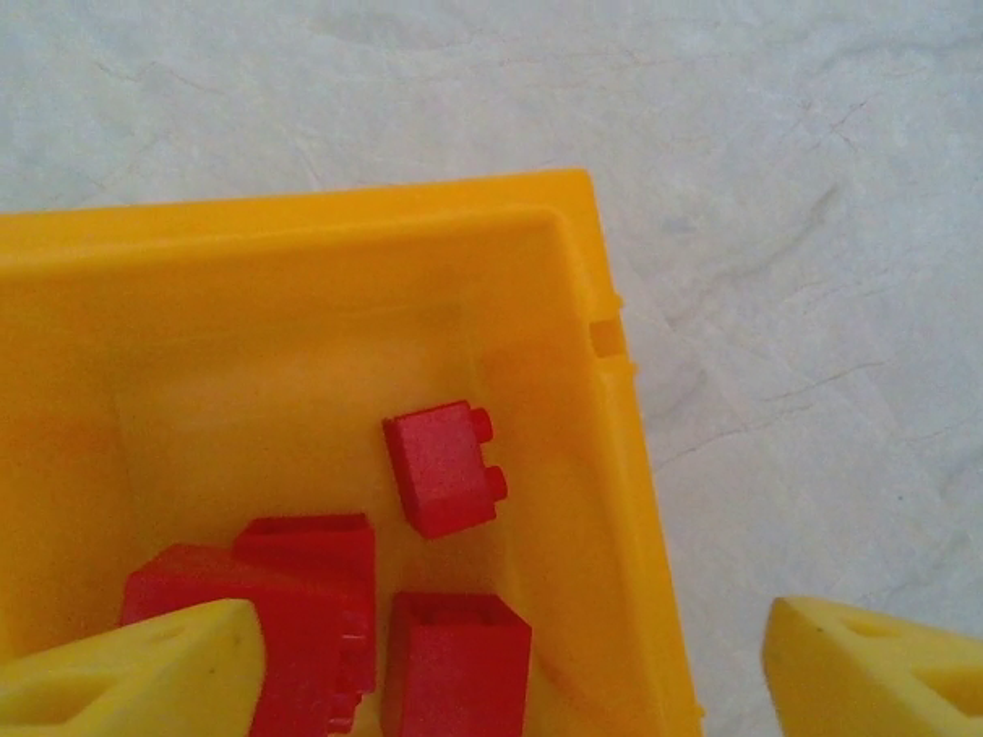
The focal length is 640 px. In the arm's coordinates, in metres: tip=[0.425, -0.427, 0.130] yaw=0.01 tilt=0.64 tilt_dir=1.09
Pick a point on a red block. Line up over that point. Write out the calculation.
Red block: pixel (445, 482)
Where the gripper would land: (397, 544)
Error right in the picture ~ 0.008 m
Error up in the picture ~ 0.019 m
Picture right, in the arm's axes = (cos(yaw), sin(yaw)) = (cos(0.01), sin(0.01)) = (1.000, 0.010)
Picture up, in the arm's axes = (-sin(yaw), cos(yaw)) = (-0.010, 1.000)
Move = error right * picture right + error up * picture up = 0.008 * (1.000, 0.010) + 0.019 * (-0.010, 1.000) = (0.008, 0.019) m
New position = tip + move = (0.425, -0.427) + (0.008, 0.019) = (0.433, -0.408) m
Distance to move = sqrt(0.008**2 + 0.019**2) = 0.021 m
Lined up to begin with (within 0.02 m)? 0.021 >= 0.02, so no
